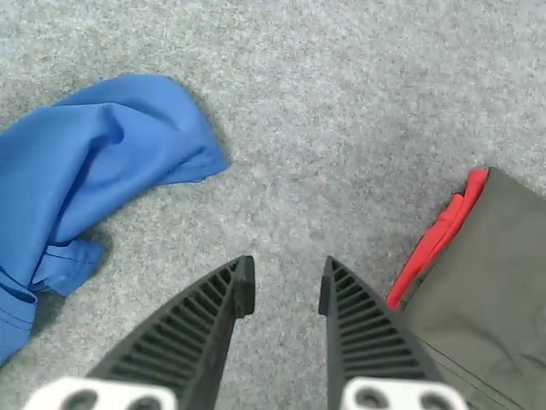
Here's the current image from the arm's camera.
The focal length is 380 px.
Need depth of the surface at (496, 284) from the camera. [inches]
11.7 in.
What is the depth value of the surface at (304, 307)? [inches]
12.3 in.
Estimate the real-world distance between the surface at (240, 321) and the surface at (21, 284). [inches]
6.1 in.
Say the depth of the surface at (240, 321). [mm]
304 mm.
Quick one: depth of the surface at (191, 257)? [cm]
30.5 cm.
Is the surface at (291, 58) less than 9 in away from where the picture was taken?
No.
